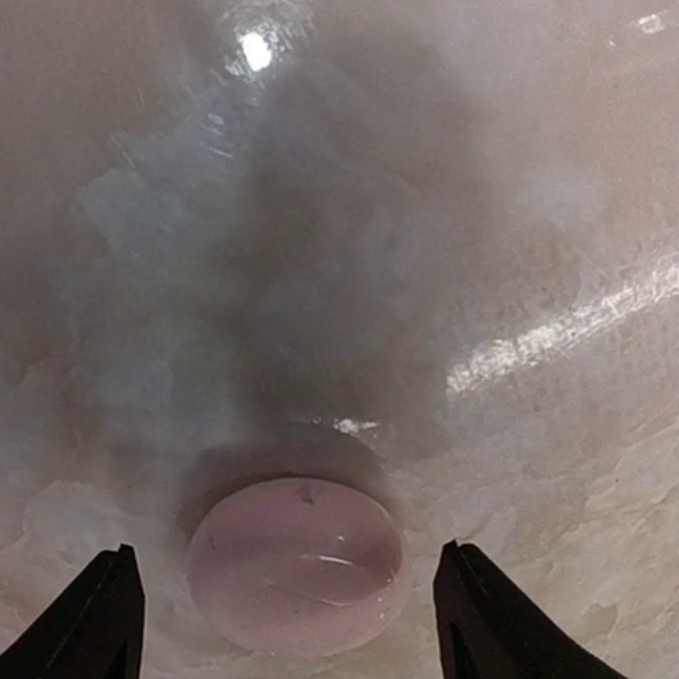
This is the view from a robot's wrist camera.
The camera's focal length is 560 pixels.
The TCP must translate sideways to align with the pink pebble-like charging case at x=298, y=574, by 0.2 centimetres right.
